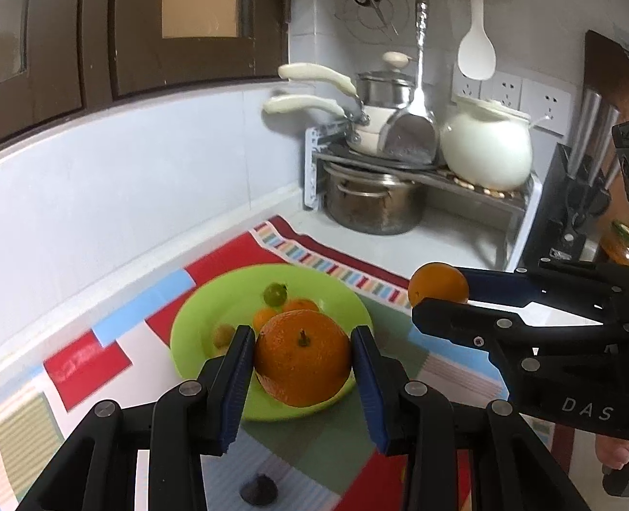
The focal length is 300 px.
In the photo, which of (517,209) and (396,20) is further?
(396,20)

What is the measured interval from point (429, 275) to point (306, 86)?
492mm

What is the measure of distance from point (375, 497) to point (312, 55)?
2.146ft

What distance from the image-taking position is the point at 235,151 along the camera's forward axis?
0.419m

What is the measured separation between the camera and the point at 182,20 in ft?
1.013

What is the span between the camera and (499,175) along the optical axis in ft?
1.165

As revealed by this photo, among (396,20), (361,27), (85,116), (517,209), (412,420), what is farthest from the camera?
(361,27)

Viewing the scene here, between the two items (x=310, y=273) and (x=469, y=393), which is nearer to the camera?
(x=469, y=393)

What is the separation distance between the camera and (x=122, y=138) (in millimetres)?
266

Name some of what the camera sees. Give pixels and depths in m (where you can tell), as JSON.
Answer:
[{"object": "white jar", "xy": [487, 150], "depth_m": 0.343}, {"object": "knife block", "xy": [571, 200]}, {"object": "green plate", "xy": [195, 331], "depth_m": 0.304}, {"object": "dark fruit", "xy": [259, 490], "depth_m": 0.164}]

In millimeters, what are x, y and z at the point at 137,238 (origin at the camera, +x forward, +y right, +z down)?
(332, -226, -22)

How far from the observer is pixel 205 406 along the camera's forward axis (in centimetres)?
7.0

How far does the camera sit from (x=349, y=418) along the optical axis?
0.794 feet

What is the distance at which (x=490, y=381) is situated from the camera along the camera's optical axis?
0.265 meters

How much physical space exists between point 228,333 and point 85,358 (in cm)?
18.7

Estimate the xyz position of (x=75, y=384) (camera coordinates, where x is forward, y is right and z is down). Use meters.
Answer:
(0.228, -0.268, 0.146)

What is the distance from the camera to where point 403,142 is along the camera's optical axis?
42.7cm

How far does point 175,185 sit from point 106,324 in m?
0.203
